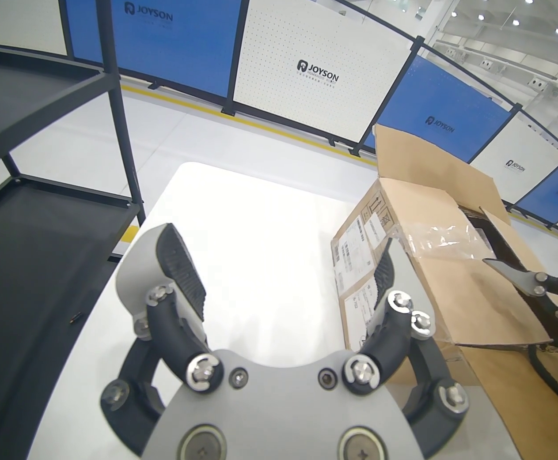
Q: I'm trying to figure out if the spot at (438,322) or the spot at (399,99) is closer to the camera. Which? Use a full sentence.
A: Comparing the spot at (438,322) and the spot at (399,99), the smaller distance from the camera belongs to the spot at (438,322).
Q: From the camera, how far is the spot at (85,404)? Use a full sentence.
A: In this image, the depth of the spot at (85,404) is roughly 0.18 meters.
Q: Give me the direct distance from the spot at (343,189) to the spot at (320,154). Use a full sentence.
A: Between the spot at (343,189) and the spot at (320,154), the distance is 0.56 meters.
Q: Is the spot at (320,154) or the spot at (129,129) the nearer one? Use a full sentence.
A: Of the spot at (320,154) and the spot at (129,129), the camera is closer to the spot at (129,129).
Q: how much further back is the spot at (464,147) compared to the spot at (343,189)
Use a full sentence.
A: Subtracting the depth of the spot at (343,189) from that of the spot at (464,147) gives 0.49 meters.
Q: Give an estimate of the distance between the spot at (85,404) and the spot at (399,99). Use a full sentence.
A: From the spot at (85,404) to the spot at (399,99) it is 2.79 meters.
